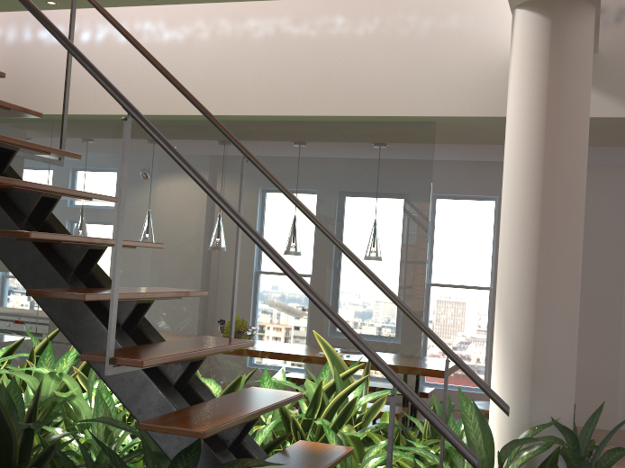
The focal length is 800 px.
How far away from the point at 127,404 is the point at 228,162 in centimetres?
231

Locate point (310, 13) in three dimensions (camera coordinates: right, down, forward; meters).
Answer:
(-0.01, -1.19, 4.31)

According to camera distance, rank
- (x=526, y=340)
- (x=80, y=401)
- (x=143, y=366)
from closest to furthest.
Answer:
(x=143, y=366) < (x=526, y=340) < (x=80, y=401)

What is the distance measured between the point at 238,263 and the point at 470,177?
20.1ft

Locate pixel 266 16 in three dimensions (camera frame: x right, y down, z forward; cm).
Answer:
(-25, -120, 440)

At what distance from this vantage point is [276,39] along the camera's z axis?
172 inches

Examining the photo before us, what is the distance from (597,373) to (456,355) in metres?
5.99

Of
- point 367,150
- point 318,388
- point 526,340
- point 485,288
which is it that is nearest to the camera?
point 526,340

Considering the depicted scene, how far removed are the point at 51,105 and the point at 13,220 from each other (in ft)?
7.75

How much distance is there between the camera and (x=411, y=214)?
4217 mm

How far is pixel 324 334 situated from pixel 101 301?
1.91 m

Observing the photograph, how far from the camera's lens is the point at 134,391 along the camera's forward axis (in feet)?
8.07

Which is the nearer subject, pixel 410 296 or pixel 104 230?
pixel 410 296

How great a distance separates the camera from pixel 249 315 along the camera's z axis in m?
4.49

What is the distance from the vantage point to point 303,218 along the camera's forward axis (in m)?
4.41

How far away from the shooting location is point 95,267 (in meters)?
2.80

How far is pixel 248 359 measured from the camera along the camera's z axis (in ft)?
14.7

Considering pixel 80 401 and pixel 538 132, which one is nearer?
pixel 538 132

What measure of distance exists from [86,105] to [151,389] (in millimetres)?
2738

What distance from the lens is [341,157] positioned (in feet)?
14.3

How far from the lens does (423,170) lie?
4.21m

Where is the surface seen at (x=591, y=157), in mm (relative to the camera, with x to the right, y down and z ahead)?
(2362, -645, 6724)

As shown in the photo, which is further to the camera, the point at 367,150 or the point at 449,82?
the point at 367,150
